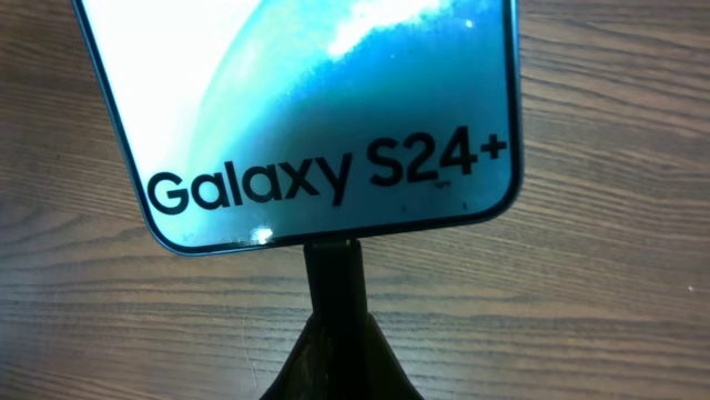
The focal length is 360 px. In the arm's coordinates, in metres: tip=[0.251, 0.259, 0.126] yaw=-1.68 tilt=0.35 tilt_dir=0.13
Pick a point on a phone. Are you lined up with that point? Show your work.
Phone: at (316, 115)
Where the gripper would land: (370, 235)
Offset right in the image ≈ -0.004 m
Offset up in the image ≈ 0.052 m
Image right, in the arm's axes = (cos(yaw), sin(yaw)) = (cos(-1.68), sin(-1.68)) = (-0.109, -0.994)
Image up, in the arm's axes = (-sin(yaw), cos(yaw)) = (0.994, -0.109)
Move = offset right * image right + offset up * image up = -0.004 * (-0.109, -0.994) + 0.052 * (0.994, -0.109) = (0.052, -0.002) m
Target = tip + move = (0.251, 0.259) + (0.052, -0.002) = (0.303, 0.257) m
Length of the move = sqrt(0.052^2 + (-0.002)^2) = 0.052 m
Lined up (within 0.02 m)? 0.052 >= 0.02, so no
